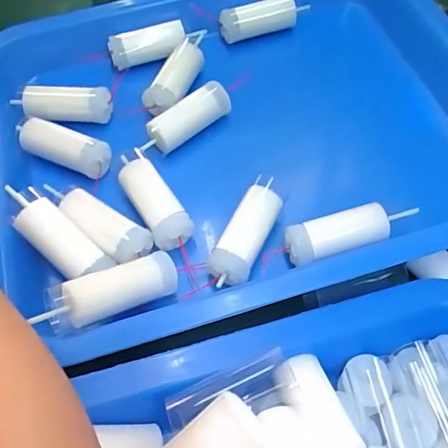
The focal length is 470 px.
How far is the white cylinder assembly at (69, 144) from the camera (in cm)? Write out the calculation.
Edges: (16, 129), (110, 165)
Real size ≈ 5.6 cm
Size in the image = sqrt((110 - 16)^2 + (165 - 129)^2) = 101 px
Distance = focal length * real size / size in the image = 470 * 5.6 / 101 = 26.1 cm
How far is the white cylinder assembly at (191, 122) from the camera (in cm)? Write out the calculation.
Edges: (140, 149), (227, 92)
Real size ≈ 6.0 cm
Size in the image = sqrt((227 - 140)^2 + (149 - 92)^2) = 104 px
Distance = focal length * real size / size in the image = 470 * 6.0 / 104 = 27.1 cm
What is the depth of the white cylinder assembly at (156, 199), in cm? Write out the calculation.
Edges: (123, 155), (178, 248)
Real size ≈ 5.6 cm
Size in the image = sqrt((178 - 123)^2 + (248 - 155)^2) = 108 px
Distance = focal length * real size / size in the image = 470 * 5.6 / 108 = 24.4 cm
